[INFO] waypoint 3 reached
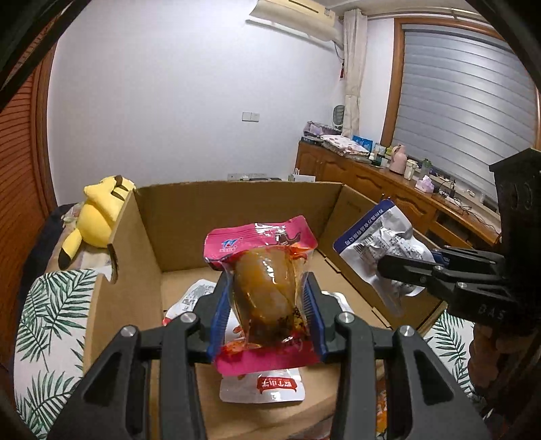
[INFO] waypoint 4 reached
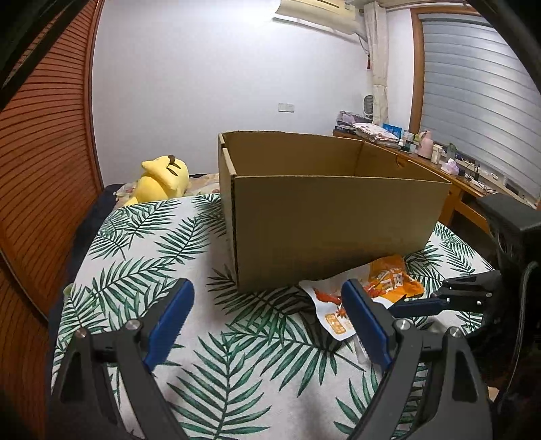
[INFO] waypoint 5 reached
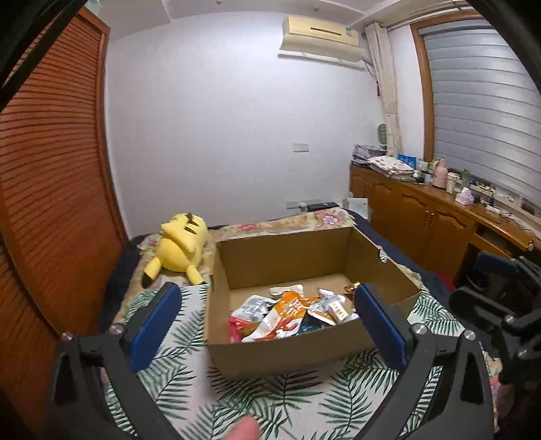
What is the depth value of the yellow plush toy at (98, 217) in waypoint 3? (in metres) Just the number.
0.545

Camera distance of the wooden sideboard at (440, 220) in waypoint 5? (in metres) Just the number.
1.095

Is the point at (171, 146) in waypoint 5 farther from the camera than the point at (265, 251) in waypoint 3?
yes

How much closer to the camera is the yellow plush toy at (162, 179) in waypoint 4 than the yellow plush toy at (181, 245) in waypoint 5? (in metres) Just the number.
0.125

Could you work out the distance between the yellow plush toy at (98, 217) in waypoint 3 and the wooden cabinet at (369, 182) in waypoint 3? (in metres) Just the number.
1.663

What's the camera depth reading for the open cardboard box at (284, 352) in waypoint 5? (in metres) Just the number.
0.220

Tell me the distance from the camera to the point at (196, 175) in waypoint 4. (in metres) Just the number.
1.236

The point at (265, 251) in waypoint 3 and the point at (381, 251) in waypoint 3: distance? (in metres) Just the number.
0.096

